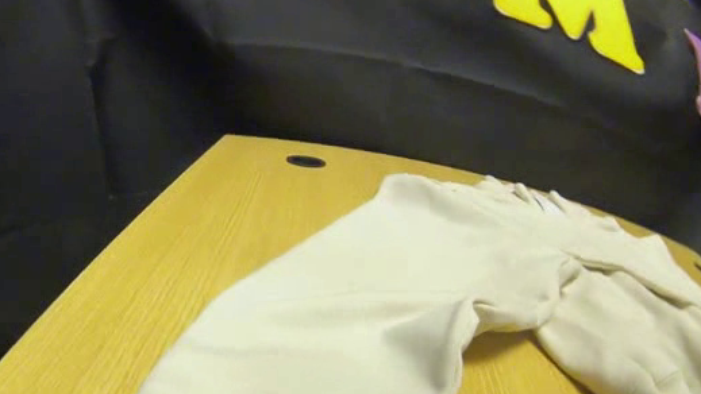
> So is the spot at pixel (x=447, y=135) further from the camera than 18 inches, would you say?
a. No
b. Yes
b. Yes
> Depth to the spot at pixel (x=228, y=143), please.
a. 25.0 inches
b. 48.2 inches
a. 25.0 inches
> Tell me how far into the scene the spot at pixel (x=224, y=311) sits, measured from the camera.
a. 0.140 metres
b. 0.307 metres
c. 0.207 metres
c. 0.207 metres
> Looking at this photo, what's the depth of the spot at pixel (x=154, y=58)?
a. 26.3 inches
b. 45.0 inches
a. 26.3 inches
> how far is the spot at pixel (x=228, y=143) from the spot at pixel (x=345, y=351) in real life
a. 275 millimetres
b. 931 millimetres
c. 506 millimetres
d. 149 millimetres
c. 506 millimetres
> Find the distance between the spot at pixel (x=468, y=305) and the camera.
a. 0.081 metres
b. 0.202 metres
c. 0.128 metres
b. 0.202 metres
